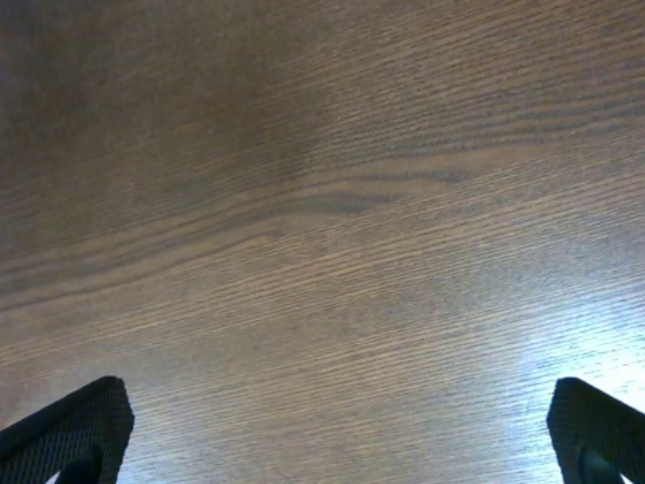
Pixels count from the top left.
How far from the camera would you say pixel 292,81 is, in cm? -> The depth is 22.2 cm.
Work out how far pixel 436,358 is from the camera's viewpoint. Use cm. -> That's 22.5 cm.
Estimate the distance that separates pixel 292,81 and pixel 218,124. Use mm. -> Close to 45 mm.
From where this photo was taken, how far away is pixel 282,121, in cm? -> 22.4 cm, roughly.
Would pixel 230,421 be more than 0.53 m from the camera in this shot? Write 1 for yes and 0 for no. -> 0
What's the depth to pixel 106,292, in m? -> It's roughly 0.250 m from the lens.
